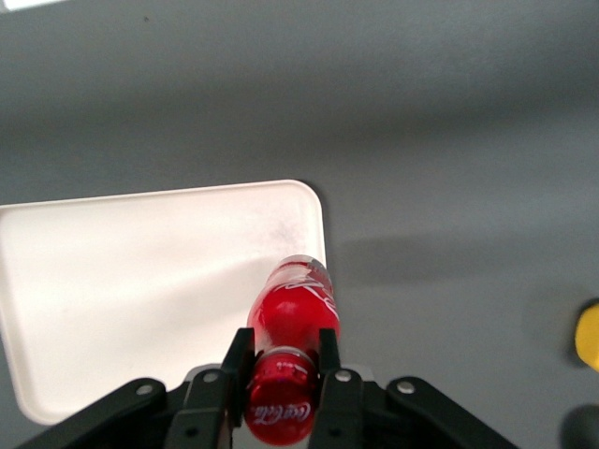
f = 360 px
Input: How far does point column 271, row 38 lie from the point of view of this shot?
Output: Point column 271, row 38 sits about 36.6 cm away.
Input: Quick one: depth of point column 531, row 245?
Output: Point column 531, row 245 sits about 39.3 cm away.
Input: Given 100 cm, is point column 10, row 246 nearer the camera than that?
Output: Yes.
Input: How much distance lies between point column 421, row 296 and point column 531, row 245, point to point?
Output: It's about 13.1 cm.
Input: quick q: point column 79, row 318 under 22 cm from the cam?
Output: No.
